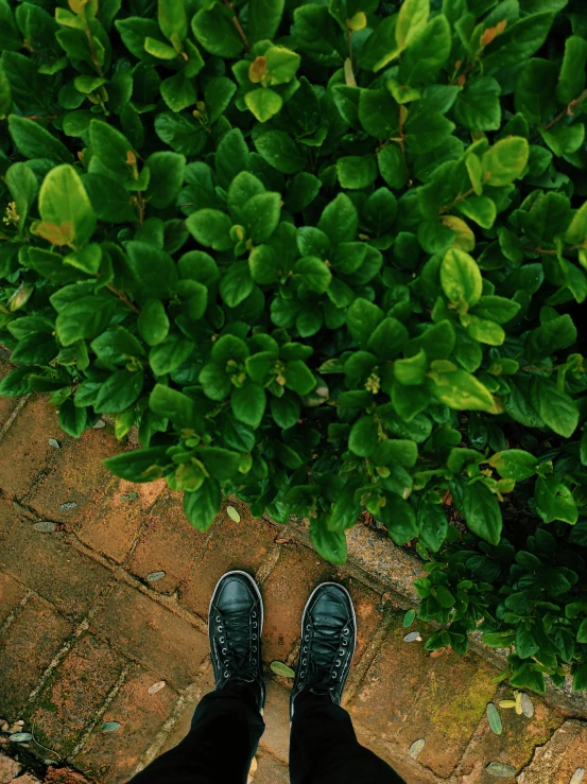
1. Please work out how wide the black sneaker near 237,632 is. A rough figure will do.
Side to side, the width of the black sneaker near 237,632 is about 10 cm.
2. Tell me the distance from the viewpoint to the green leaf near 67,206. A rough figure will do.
From the look of it, the green leaf near 67,206 is 76 cm from the camera.
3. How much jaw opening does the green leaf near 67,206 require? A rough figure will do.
From the image, the width of the green leaf near 67,206 is estimated at 5 cm.
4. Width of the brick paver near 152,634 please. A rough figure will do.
The width of the brick paver near 152,634 is 11 cm.
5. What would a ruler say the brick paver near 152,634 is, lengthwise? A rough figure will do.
The true length of the brick paver near 152,634, not its pixel size, is 21 cm.
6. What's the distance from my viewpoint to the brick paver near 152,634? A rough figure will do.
The range from the camera to the brick paver near 152,634 is 146 cm.
